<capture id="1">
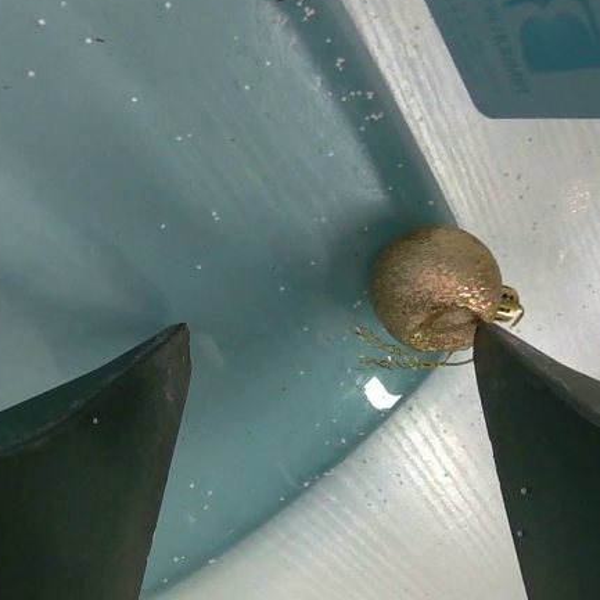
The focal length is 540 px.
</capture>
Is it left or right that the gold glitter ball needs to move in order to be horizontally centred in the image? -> left
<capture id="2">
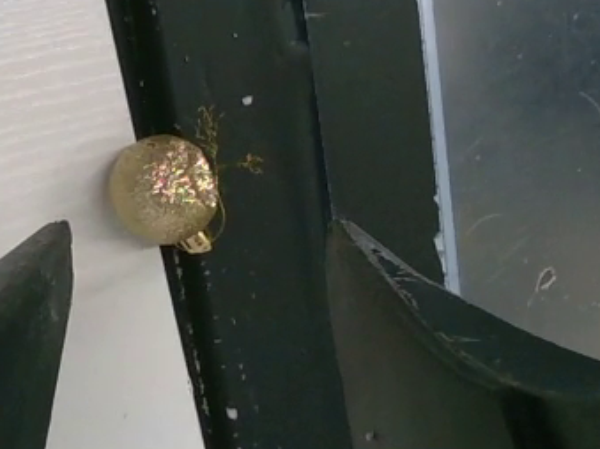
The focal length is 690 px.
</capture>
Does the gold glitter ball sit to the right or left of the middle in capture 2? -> left
